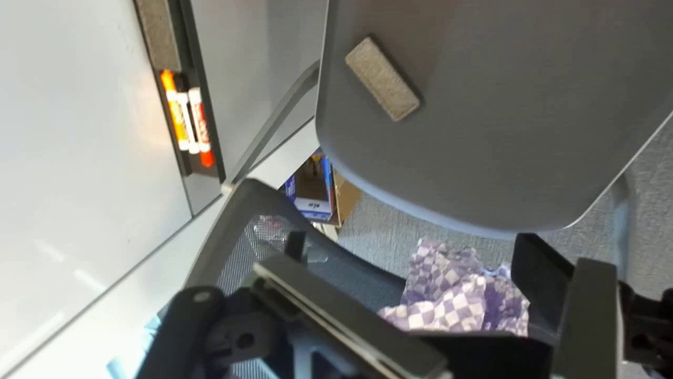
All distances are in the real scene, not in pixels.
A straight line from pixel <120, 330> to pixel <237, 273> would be 0.233 m long.
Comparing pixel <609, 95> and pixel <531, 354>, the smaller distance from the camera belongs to pixel <531, 354>.
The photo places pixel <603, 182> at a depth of 0.556 m.
